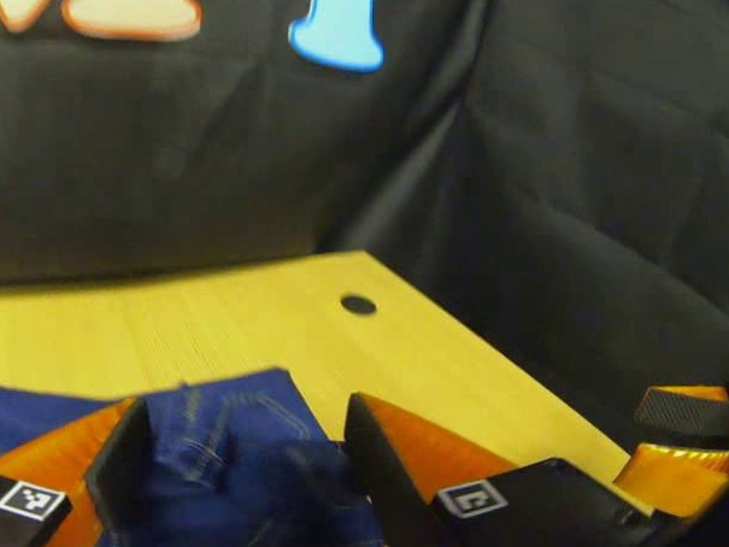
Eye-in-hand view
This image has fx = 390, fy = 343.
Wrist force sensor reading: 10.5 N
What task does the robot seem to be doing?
It seems to be handling a piece of dark blue fabric with visible stitching, perhaps to fold or pick it up.
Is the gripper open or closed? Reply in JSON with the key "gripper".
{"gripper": "open"}
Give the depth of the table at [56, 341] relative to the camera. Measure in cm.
29.0
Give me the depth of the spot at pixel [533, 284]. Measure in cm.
71.0
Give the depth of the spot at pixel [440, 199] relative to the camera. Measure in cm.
76.0
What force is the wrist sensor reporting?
The wrist sensor is reporting a force of 10.5 N.
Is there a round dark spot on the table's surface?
Yes, there is a round dark spot near the table's far corner.
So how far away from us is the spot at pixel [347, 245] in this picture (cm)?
69.6
